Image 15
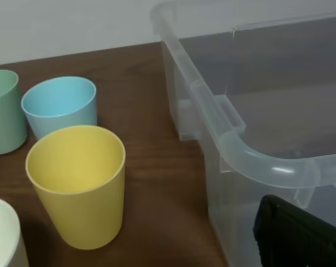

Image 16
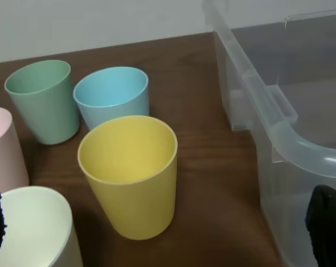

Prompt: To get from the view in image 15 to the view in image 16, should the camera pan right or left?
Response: Left

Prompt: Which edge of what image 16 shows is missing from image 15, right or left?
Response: Left

